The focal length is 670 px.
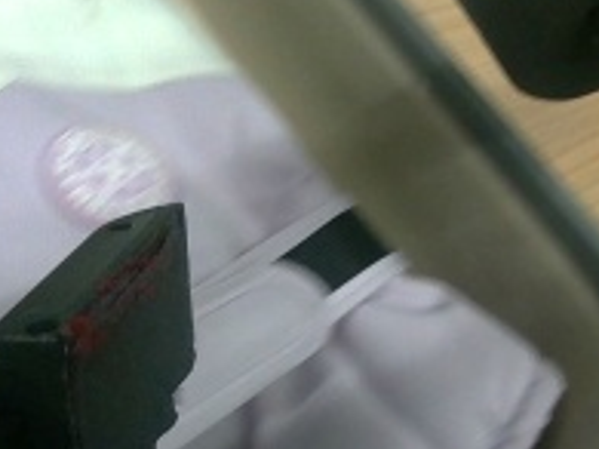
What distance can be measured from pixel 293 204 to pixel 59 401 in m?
0.11

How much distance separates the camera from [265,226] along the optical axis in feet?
0.55

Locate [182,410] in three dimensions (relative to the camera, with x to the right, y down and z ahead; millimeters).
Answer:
(-21, 35, 127)

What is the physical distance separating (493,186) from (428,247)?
0.119 ft

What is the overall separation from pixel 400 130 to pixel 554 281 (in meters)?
0.06

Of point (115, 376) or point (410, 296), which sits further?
point (410, 296)

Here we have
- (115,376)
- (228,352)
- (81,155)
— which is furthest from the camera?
(81,155)

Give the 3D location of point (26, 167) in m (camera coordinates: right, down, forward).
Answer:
(-0.060, -0.013, 0.156)

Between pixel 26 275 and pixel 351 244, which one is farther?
pixel 351 244

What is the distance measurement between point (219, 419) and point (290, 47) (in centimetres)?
13.6

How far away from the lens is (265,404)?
0.455ft

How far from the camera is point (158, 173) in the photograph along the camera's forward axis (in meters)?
0.17

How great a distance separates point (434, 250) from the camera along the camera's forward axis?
0.20 meters

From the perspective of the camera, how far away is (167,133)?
17.6 cm

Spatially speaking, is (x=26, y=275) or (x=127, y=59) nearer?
(x=26, y=275)

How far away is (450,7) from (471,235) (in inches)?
5.96

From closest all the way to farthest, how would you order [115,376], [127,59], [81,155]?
[115,376]
[81,155]
[127,59]

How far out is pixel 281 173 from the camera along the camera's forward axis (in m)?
0.18

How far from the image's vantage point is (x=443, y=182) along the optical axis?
0.609ft

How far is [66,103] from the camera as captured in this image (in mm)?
168

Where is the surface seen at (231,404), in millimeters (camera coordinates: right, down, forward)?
(-13, 35, 132)

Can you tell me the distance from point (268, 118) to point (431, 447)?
0.10 m

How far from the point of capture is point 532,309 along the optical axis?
6.76 inches
